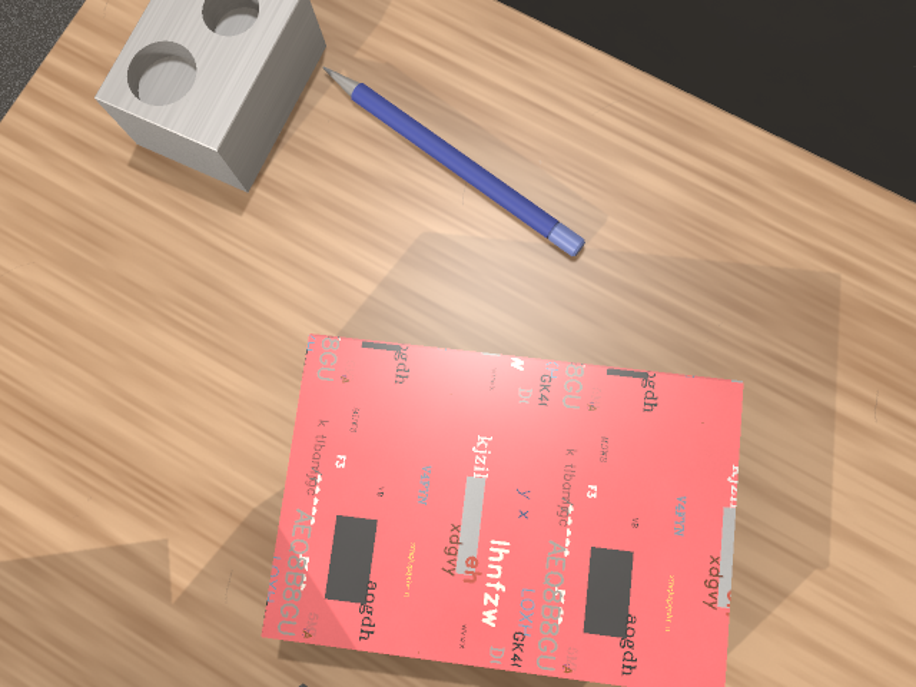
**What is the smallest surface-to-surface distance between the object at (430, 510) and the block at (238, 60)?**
82 mm

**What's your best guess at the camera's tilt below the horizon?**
78°

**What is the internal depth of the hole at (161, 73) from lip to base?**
12 mm

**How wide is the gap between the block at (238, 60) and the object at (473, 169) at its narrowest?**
5 mm

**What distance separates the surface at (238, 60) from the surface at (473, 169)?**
108 mm

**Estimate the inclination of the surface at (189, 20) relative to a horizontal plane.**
0°

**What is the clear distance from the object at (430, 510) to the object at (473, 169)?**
52 mm

